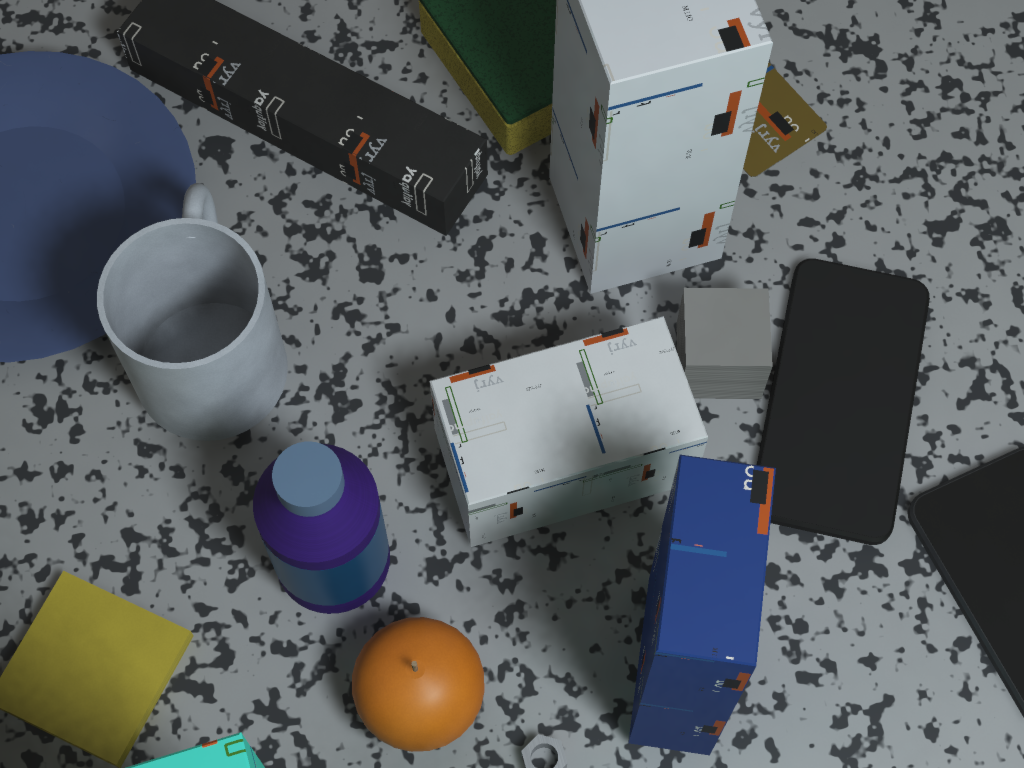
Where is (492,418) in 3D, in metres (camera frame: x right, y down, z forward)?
(-0.009, 0.016, 0.835)

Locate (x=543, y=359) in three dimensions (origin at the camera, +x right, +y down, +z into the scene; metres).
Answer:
(0.015, -0.012, 0.847)

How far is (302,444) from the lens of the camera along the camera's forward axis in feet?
2.523

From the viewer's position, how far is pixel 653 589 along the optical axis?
0.791m

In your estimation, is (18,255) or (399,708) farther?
(18,255)

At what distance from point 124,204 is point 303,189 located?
95 mm

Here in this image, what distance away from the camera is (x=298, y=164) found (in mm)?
962

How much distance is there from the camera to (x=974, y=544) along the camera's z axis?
0.870 metres

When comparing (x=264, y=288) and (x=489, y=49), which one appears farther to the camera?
(x=489, y=49)

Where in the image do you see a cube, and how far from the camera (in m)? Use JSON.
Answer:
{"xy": [725, 342], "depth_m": 0.875}

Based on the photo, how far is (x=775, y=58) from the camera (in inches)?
38.92

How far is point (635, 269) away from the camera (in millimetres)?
920

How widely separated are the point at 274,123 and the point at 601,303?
7.78 inches

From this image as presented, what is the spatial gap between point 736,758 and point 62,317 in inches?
15.94

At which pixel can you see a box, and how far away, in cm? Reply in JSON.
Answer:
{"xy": [703, 604], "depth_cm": 68.7}

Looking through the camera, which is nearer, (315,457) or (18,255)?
(315,457)

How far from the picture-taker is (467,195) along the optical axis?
0.943 m

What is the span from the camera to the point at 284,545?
78.5 centimetres

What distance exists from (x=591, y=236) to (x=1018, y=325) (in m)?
0.232
